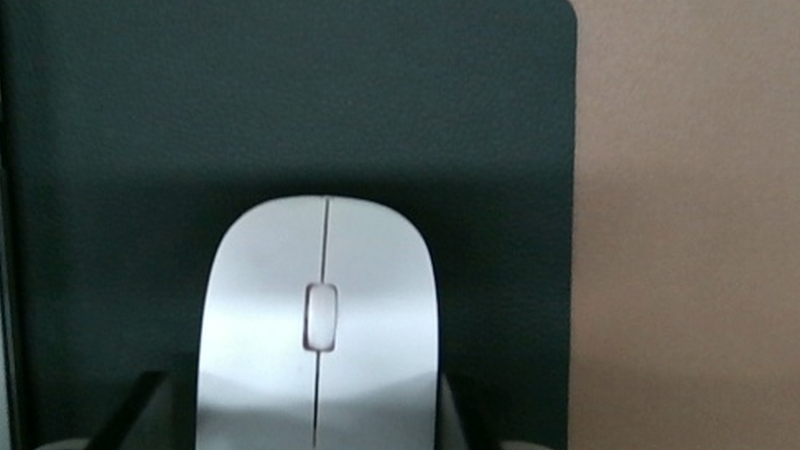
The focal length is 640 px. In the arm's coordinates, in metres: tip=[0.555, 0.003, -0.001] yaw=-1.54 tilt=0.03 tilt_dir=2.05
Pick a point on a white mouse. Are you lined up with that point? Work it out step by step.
White mouse: pixel (316, 384)
Spot straight below the gripper: (305, 402)
Error right in the picture ≈ 0.004 m
Error up in the picture ≈ 0.013 m
Picture right, in the arm's axes = (cos(yaw), sin(yaw)) = (cos(-1.54), sin(-1.54)) = (0.031, -1.000)
Picture up, in the arm's axes = (-sin(yaw), cos(yaw)) = (1.000, 0.031)
Move = error right · picture right + error up · picture up = 0.004 · (0.031, -1.000) + 0.013 · (1.000, 0.031) = (0.013, -0.004) m
Goal = tip + move = (0.555, 0.003) + (0.013, -0.004) = (0.568, -0.001) m
Distance to move = √(0.013² + (-0.004)²) = 0.014 m
Lined up (within 0.02 m)? 0.014 < 0.02, so yes
